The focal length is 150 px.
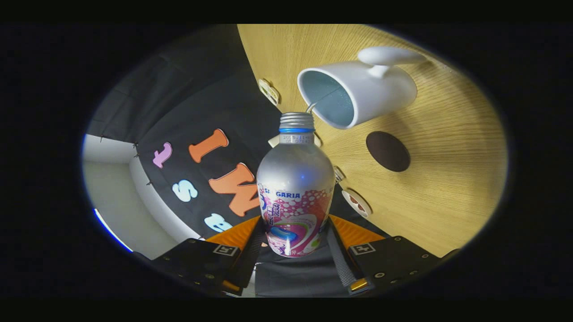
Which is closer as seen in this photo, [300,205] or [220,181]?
[300,205]

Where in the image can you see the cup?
(353, 91)

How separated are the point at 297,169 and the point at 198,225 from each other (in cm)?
99.7

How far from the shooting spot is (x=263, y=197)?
107 millimetres

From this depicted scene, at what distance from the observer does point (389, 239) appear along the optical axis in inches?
2.65

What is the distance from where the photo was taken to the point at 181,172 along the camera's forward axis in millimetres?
658

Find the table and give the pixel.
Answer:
(447, 179)

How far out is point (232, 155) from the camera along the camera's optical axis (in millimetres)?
685

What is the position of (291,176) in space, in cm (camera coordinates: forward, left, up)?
(9.2, -0.1, -0.7)

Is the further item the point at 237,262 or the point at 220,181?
the point at 220,181

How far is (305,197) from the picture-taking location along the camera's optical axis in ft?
0.313

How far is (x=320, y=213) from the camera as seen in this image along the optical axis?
4.22 inches

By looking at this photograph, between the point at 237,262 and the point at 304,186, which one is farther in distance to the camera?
the point at 304,186

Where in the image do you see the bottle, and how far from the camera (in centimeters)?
(295, 196), 9.4 centimeters

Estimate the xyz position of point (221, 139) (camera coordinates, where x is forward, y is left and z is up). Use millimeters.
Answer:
(653, 331, 156)

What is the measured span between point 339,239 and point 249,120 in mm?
688

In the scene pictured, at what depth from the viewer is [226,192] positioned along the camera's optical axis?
0.715 m

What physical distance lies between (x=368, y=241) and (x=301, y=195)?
0.063 meters

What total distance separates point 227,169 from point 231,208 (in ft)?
0.852

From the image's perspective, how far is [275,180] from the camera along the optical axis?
0.311 ft
